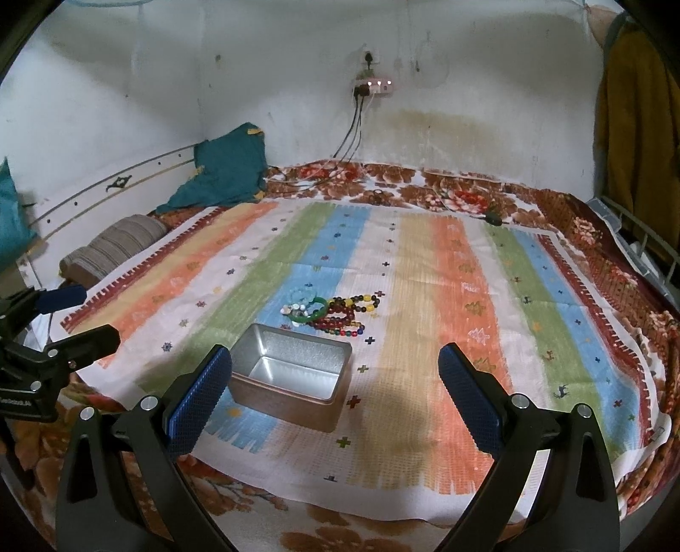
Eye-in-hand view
Which one is more distant from the lens: point (494, 162) or point (241, 300)? point (494, 162)
Compared with point (132, 156), is point (451, 274) closer to the camera? True or false? true
What's the distance from my viewpoint to point (383, 123)? Use metres. Digits only. 0.985
What's the camera's distance to point (301, 383)? Use metres. Digits only. 0.329
How far back from the lens is point (547, 277)? Use metres. Digits only. 0.528
need distance point (383, 123) to point (301, 383)
Use metres. Digits only. 1.071
How far is point (494, 162) from point (547, 277)? Use metres. Digits only. 0.661
